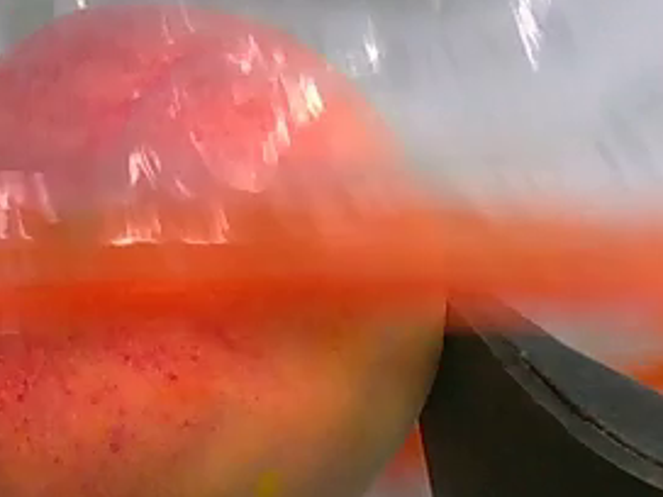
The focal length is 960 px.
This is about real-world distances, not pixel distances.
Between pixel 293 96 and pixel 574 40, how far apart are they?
0.095 meters

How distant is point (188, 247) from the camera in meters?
0.107

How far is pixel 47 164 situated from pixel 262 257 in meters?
0.028

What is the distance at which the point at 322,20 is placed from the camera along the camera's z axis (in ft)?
0.620

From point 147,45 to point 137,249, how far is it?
0.098ft

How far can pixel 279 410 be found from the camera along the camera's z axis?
0.108 m

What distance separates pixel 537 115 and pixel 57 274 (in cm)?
11.8

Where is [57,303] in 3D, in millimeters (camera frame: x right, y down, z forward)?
(-30, 6, 103)

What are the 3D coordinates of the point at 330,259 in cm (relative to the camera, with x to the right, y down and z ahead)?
(0.0, 0.1, 11.4)

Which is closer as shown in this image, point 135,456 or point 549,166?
point 135,456

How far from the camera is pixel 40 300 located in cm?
10.2

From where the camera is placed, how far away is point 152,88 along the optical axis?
0.375ft

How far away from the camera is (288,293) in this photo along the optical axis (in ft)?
0.360

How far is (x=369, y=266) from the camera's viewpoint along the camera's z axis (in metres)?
0.117

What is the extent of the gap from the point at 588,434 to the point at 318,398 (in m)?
0.033

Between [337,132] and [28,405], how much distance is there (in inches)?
1.98

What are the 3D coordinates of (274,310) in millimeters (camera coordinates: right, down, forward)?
(-7, 7, 109)

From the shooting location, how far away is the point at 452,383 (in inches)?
4.88

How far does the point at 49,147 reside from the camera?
11.2 centimetres

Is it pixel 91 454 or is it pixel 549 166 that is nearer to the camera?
pixel 91 454
